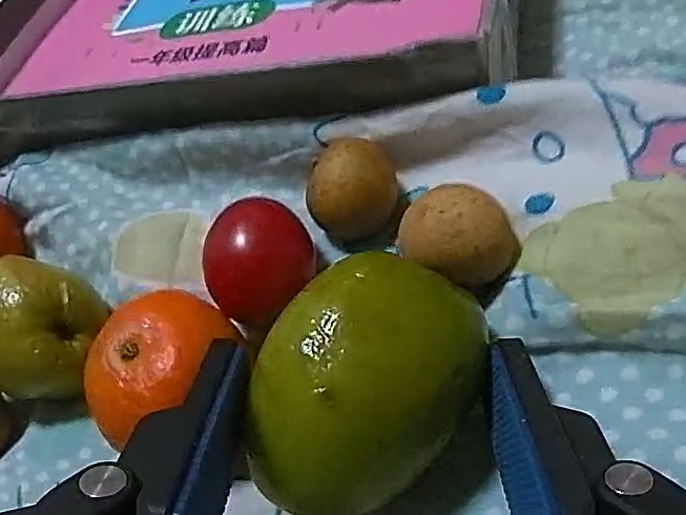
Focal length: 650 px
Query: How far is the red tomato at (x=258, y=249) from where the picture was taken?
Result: 14.1 centimeters
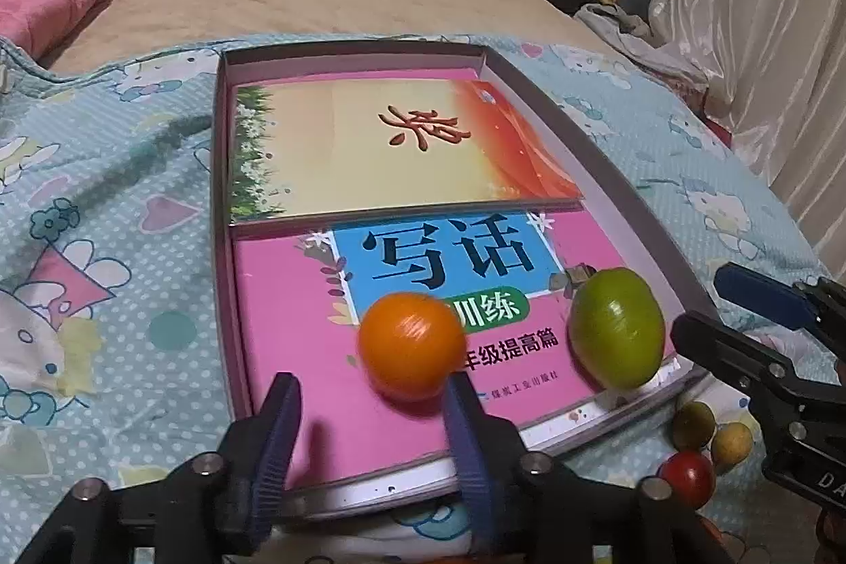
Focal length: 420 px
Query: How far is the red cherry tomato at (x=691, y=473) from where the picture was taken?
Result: 12.5 centimeters
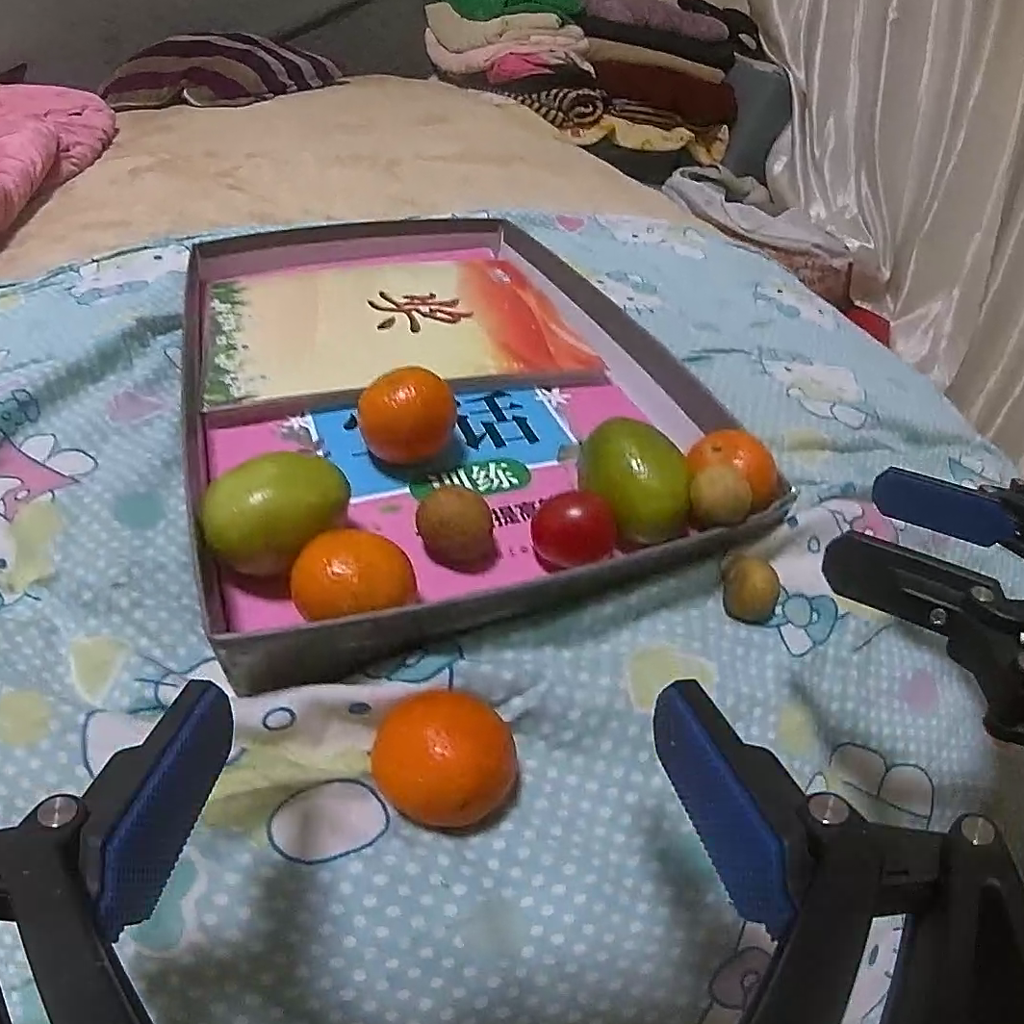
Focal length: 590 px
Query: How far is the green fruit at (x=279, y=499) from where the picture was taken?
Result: 18.1 centimeters
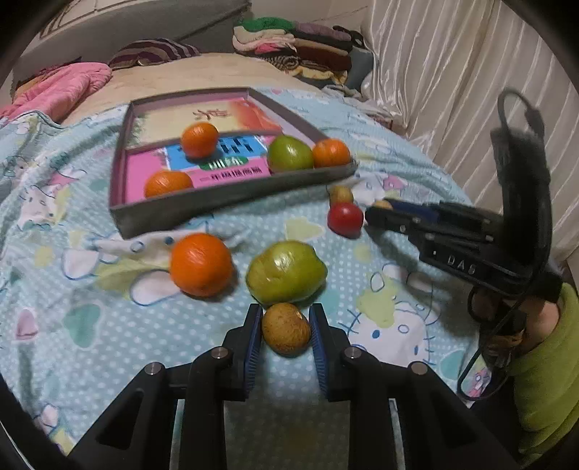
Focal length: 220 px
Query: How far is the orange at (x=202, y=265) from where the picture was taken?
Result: 11.5 centimeters
